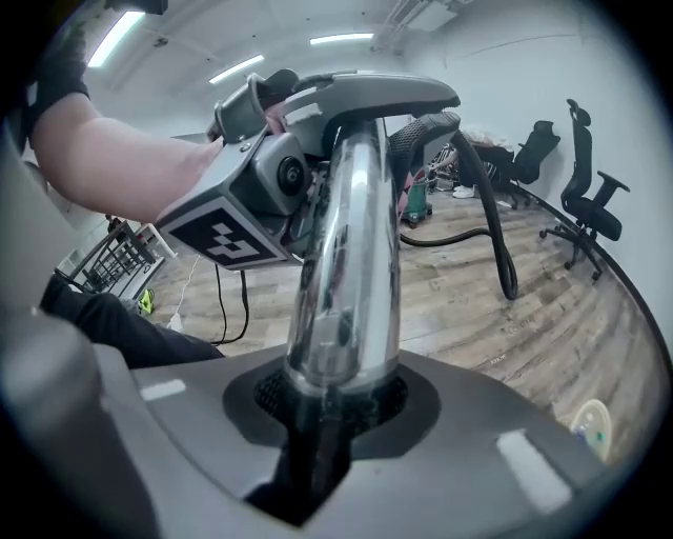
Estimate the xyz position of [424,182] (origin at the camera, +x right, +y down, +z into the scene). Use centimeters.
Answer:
(66.4, -62.4, 104.0)

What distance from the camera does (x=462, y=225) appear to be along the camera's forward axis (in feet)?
3.581

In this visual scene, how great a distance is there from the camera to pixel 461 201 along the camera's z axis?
1387 mm

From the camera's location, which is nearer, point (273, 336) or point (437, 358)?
point (437, 358)

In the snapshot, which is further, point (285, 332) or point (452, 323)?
point (285, 332)

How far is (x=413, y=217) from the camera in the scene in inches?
46.00

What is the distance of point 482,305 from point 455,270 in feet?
0.862

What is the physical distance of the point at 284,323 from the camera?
0.809 metres

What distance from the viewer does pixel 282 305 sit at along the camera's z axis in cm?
90.1

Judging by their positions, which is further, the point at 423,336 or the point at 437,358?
the point at 423,336

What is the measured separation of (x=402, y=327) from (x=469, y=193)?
177.6 centimetres

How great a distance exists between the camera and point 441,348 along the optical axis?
1.798 ft

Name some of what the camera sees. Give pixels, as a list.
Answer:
- hose (494,232)

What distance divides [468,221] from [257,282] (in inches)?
70.61

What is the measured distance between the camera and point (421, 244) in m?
1.028

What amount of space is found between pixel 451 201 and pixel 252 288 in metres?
2.046

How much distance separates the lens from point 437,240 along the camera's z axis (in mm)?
1028

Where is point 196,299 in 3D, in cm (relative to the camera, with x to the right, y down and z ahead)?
(-121.0, 29.8, 108.8)
